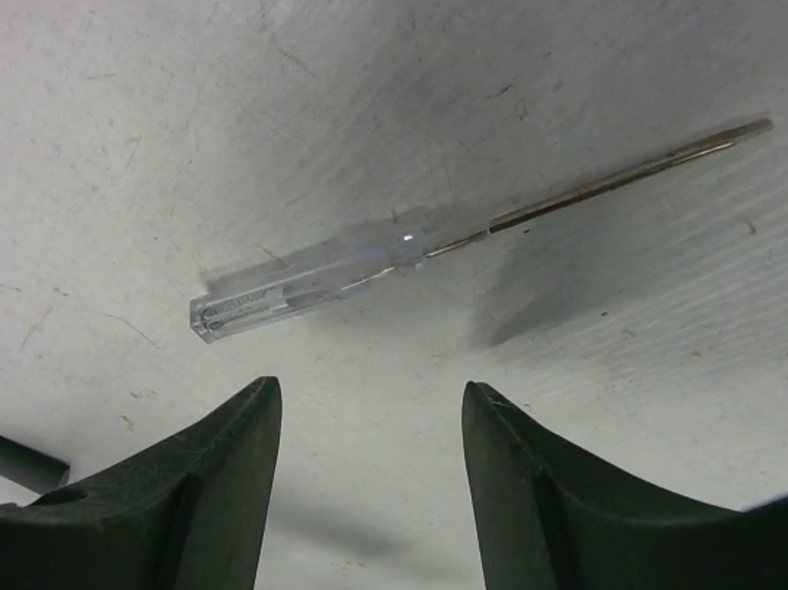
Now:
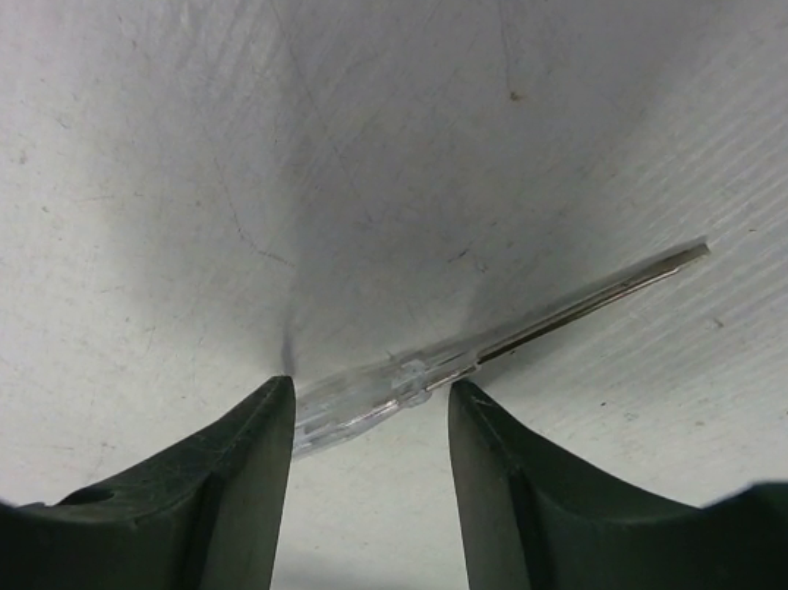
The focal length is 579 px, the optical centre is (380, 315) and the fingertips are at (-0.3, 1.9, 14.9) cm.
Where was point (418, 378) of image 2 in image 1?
[421, 242]
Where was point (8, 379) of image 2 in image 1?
out of view
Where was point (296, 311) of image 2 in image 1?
[304, 139]
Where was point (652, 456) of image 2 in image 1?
[637, 387]
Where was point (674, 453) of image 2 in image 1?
[660, 386]
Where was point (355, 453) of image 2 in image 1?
[328, 336]
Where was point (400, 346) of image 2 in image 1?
[408, 203]
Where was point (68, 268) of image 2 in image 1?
[53, 37]
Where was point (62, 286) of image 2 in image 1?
[43, 62]
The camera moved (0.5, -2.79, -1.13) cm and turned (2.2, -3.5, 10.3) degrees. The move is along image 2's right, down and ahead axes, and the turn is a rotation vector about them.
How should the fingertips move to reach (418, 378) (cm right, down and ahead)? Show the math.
In image 1: (421, 242)
Lens distortion: small
Without the rotation = (421, 242) rotated by (-2.2, 3.5, -10.3) degrees = (445, 255)
Parallax in y = 255 - 378 = -123 px
Pixels from centre = 255 - 315 = -60 px
Depth = (focal length × move down - pixels from centre × move ahead) / parallax = (579 × (-2.79) - (-60) × (-1.13)) / (-123) = (-1615.41 - 67.8) / (-123) = -1683.21 / (-123) = 13.7 cm
Right of the camera = (x - centre x) × depth / focal length = (418 - 380) × 13.7 / 579 = 0.9 cm
Down from the camera = (y - centre y) × depth / focal length = (378 - 315) × 13.7 / 579 = 1.5 cm
Offset = (right, down, depth) - fingertips = (0.9, 1.5, 13.7) - (-0.3, 1.9, 14.9) = (1.2, -0.4, -1.2) cm
Between the fingers? maybe
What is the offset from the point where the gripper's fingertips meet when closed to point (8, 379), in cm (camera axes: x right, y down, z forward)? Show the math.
In image 1: out of view, so can't triangulate
Estimated depth ≈ 17.0 cm
Right of the camera ≈ -11.1 cm
Down from the camera ≈ 1.9 cm
Offset = (right, down, depth) - fingertips = (-11.1, 1.9, 17.0) - (-0.3, 1.9, 14.9) = (-10.8, 0.0, 2.1) cm
Between the fingers? no
